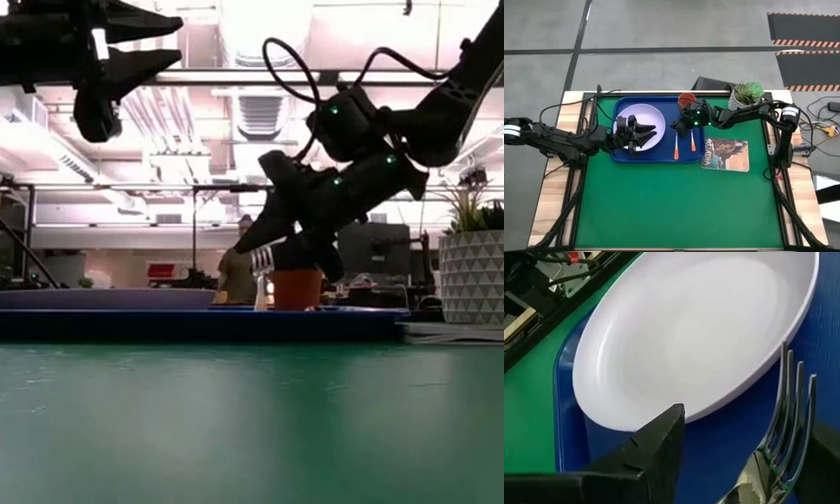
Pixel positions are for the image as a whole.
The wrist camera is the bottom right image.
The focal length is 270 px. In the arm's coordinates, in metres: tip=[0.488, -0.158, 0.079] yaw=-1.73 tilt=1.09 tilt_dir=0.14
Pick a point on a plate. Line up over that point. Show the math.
Plate: at (695, 318)
Where the gripper would land: (786, 465)
Error right in the image ≈ -0.059 m
Error up in the image ≈ 0.148 m
Image right, in the arm's axes = (cos(yaw), sin(yaw)) = (cos(-1.73), sin(-1.73)) = (-0.159, -0.987)
Image up, in the arm's axes = (-sin(yaw), cos(yaw)) = (0.987, -0.159)
Move = error right × image right + error up × image up = -0.059 × (-0.159, -0.987) + 0.148 × (0.987, -0.159) = (0.155, 0.035) m
Goal = tip + move = (0.488, -0.158) + (0.155, 0.035) = (0.643, -0.123) m
Distance to move = √(0.155² + 0.035²) = 0.159 m
Lined up to begin with (within 0.02 m)? 0.159 ≥ 0.02, so no
